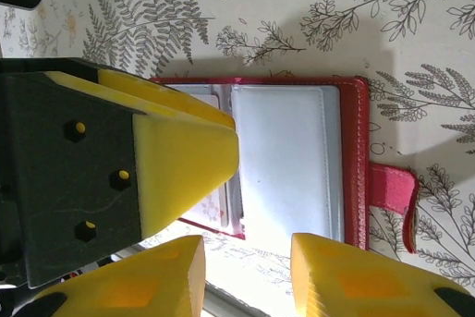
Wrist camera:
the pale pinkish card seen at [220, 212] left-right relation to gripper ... left
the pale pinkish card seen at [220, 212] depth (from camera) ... 23 cm
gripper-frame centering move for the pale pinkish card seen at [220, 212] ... left 2 cm, down 8 cm
